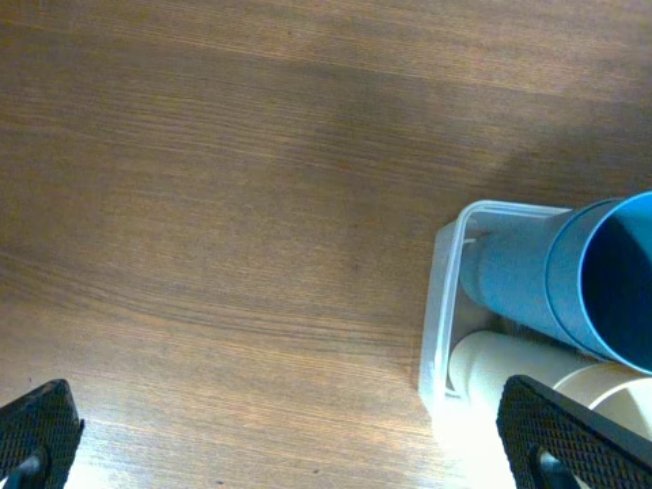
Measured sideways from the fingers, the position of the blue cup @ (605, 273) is 8.4 inches right.
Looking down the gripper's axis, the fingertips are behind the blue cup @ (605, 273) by 7.5 inches.
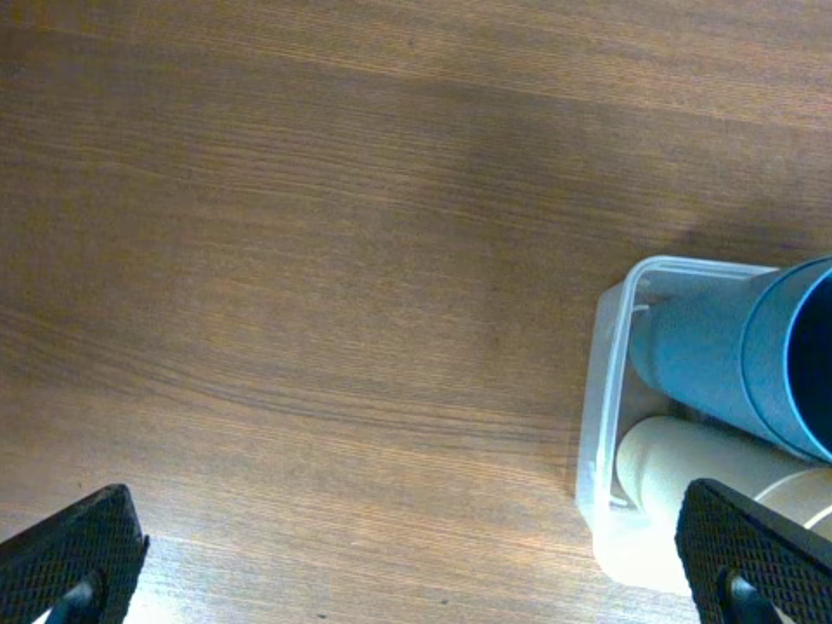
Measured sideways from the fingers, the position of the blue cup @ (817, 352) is 8.4 inches right.
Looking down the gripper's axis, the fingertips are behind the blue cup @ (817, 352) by 7.3 inches.
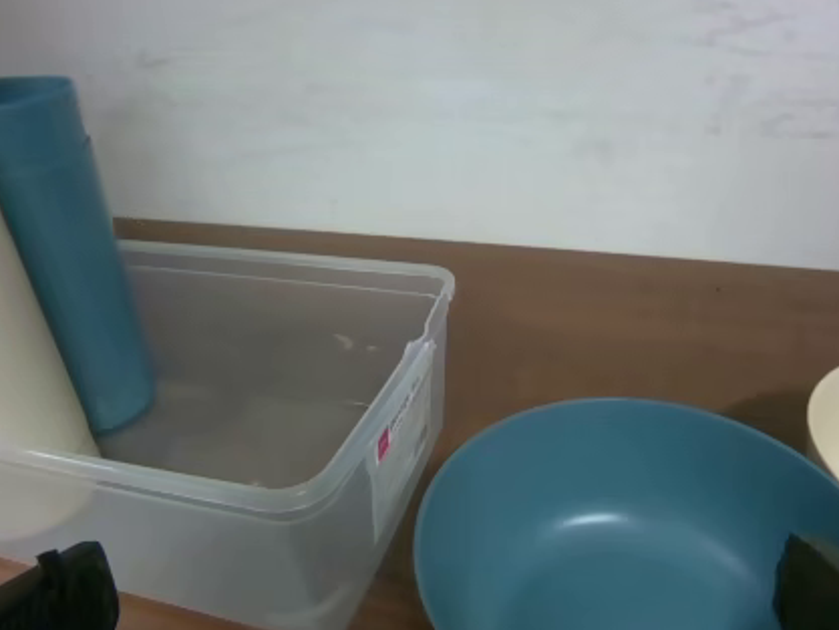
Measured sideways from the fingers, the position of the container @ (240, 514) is 2.6 inches left.
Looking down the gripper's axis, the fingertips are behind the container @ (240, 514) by 4.2 inches.
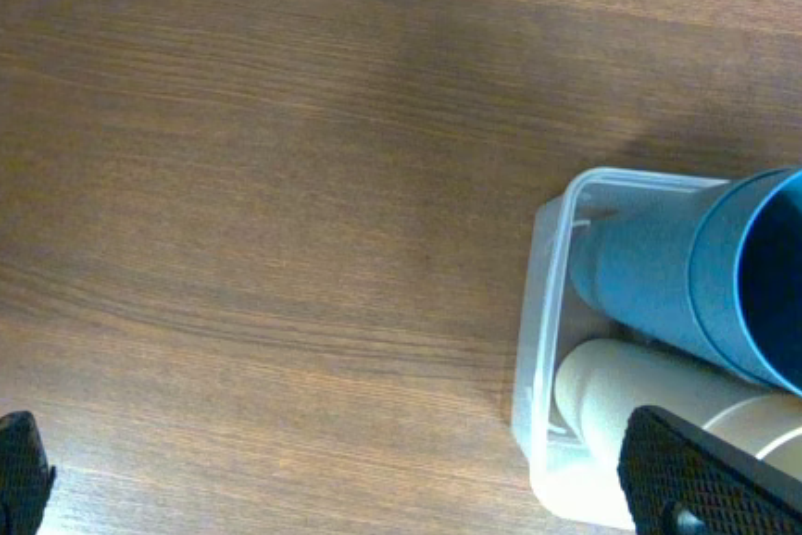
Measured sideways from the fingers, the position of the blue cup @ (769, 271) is 8.4 inches right.
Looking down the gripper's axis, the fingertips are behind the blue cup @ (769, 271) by 7.3 inches.
